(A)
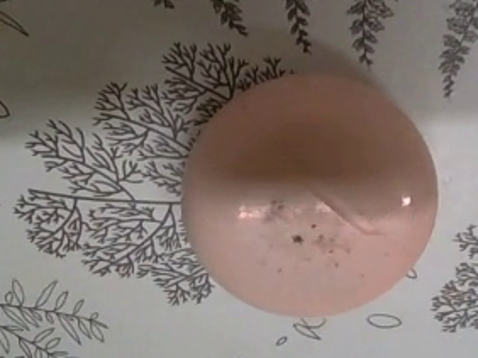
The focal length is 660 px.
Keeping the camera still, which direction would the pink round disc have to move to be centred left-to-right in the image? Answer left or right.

left

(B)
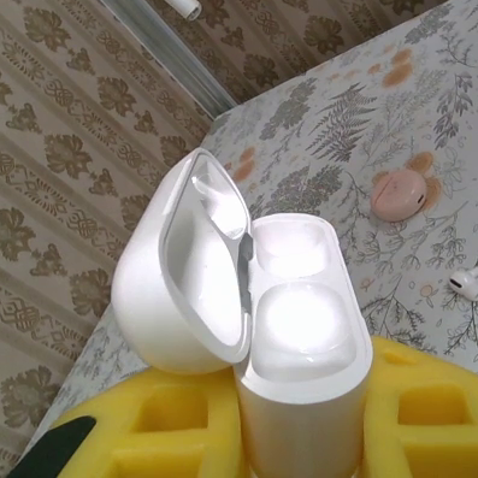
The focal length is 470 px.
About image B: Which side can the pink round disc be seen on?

right

